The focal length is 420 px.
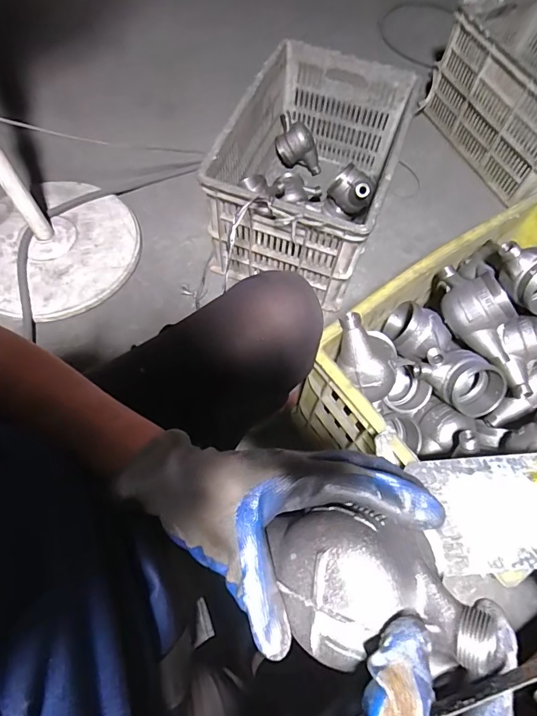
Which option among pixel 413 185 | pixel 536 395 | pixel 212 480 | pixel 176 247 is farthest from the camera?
pixel 413 185

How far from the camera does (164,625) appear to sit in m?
0.277

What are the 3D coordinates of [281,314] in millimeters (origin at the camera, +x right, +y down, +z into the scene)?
(13, -42, 400)

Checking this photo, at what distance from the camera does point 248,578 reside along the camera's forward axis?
0.725ft

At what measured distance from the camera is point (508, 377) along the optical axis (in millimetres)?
589

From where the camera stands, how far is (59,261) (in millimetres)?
901

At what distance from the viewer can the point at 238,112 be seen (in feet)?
2.523

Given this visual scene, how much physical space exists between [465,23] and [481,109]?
0.609 feet

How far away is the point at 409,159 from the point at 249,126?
48.9 cm

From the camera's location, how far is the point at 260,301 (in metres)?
0.409

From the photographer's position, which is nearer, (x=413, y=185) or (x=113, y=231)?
(x=113, y=231)

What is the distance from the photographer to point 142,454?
24.9cm

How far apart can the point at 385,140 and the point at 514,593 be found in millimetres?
964

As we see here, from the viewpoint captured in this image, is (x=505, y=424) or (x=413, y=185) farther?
(x=413, y=185)

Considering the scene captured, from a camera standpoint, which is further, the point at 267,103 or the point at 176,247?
the point at 176,247

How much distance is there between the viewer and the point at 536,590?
71.6 cm

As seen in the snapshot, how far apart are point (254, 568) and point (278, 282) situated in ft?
0.908

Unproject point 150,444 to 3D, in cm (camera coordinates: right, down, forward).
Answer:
(-7.2, 5.3, 25.4)

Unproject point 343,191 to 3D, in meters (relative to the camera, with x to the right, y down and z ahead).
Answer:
(0.152, -0.337, 0.844)

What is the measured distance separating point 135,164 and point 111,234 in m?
0.232

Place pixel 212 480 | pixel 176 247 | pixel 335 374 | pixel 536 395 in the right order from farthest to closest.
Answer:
pixel 176 247, pixel 536 395, pixel 335 374, pixel 212 480

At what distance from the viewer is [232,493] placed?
0.233 meters

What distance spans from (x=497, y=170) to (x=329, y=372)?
0.871 metres
